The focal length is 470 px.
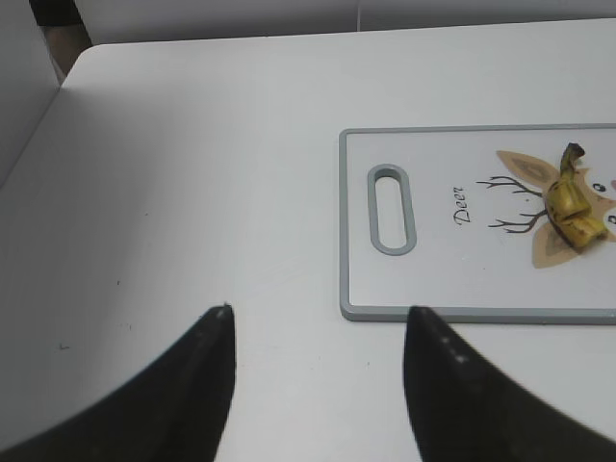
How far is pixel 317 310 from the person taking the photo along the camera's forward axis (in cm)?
38.3

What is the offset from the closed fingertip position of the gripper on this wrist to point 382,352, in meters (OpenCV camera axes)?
(0.051, 0.071, 0.237)

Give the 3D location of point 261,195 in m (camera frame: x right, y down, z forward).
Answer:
(-0.050, -0.020, 0.466)

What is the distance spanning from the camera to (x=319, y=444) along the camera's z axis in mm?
318

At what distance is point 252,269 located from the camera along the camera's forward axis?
1.346 feet

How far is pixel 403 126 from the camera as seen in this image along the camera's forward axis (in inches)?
20.60

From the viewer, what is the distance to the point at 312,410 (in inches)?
13.08

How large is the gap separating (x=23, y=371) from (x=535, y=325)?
391mm

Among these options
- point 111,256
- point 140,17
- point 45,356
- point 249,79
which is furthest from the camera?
point 140,17

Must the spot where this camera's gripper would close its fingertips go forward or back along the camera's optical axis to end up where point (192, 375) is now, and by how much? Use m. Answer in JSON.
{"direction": "back", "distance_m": 0.035}

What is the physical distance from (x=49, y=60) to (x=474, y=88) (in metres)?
0.51

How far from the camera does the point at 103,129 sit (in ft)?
1.79

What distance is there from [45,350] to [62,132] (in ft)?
0.91

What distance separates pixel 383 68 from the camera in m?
0.60

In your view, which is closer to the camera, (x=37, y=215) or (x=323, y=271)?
(x=323, y=271)

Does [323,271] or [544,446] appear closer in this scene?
[544,446]

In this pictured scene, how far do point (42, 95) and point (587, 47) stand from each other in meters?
0.67

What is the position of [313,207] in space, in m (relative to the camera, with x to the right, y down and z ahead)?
(0.002, -0.008, 0.453)

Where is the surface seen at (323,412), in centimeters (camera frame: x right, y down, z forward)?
(0.9, 13.7, 33.1)

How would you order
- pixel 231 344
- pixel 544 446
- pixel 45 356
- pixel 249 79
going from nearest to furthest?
pixel 544 446 → pixel 231 344 → pixel 45 356 → pixel 249 79

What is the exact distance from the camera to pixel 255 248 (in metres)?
0.42

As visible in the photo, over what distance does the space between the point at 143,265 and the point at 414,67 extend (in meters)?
0.40

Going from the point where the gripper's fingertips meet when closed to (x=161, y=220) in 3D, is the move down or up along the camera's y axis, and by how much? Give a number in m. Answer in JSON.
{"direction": "up", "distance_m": 0.028}

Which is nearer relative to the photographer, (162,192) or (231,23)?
(162,192)

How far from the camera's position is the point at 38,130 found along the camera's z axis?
54.9 cm

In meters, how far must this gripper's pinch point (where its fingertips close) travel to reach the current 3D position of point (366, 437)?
0.23

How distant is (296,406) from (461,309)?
147 millimetres
